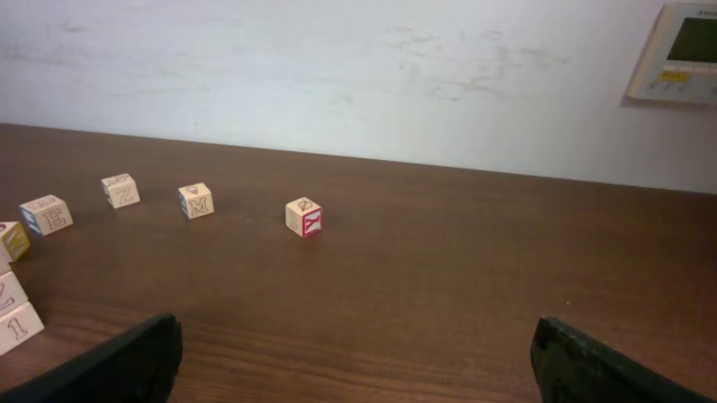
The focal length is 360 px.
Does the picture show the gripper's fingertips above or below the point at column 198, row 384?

above

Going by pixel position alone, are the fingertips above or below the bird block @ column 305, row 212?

below

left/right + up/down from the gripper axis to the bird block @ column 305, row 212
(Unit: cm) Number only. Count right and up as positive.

[-5.8, -11.0]

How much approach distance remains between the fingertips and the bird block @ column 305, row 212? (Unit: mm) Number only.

293

